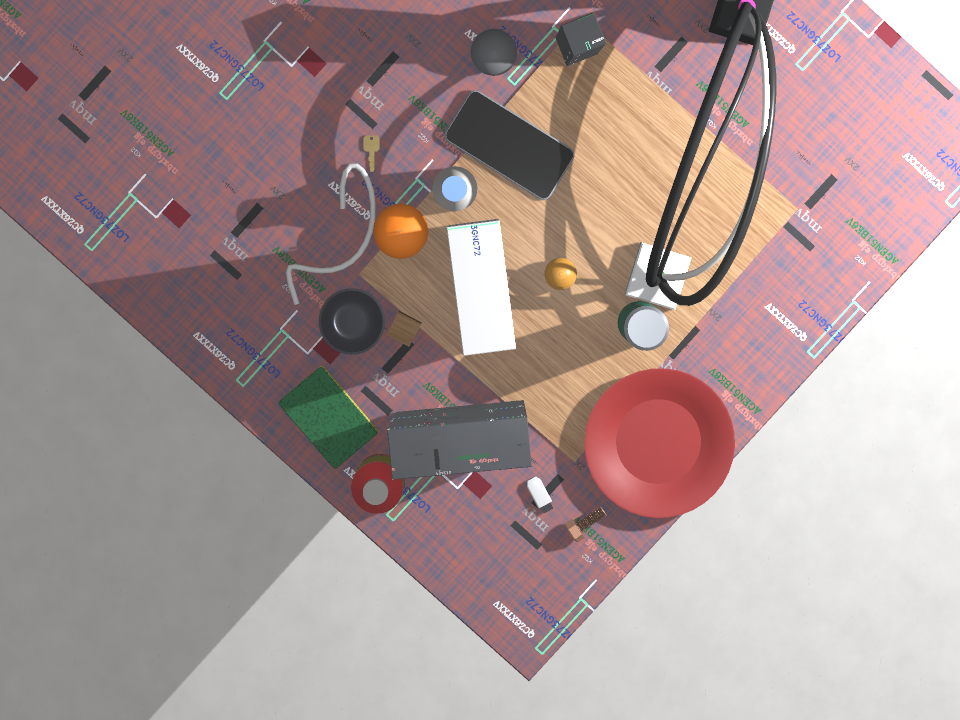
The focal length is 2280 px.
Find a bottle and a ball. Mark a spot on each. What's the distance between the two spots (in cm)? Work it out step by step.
Bottle: at (376, 485), depth ≈ 269.6 cm
Ball: at (493, 52), depth ≈ 273.6 cm
Gap in the image plane ≈ 53.6 cm
Depth gap = 273.6 − 269.6 = 4.0 cm
Straight-line distance = √(gap in the image plane² + depth gap²) = √(53.6² + 4.0²) = 53.7 cm
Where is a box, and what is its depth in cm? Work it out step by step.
Location: (481, 287)
Edge pixels: (472, 222), (489, 352)
Size in the image = √((489 − 472)² + (352 − 222)²) = 131 px
Physical size ≈ 15.1 cm
Depth = focal length × physical size ÷ size in the image = 2280 × 15.1 ÷ 131 = 262.8 cm
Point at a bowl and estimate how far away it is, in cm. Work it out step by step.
Location: (351, 321)
Edge pixels: (352, 288), (352, 354)
Size in the image = 354 − 288 = 66 px
Physical size ≈ 8.1 cm
Depth = focal length × physical size ÷ size in the image = 2280 × 8.1 ÷ 66 = 279.8 cm
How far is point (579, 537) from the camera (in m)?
2.813
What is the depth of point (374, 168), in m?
2.800
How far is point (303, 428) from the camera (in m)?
2.799
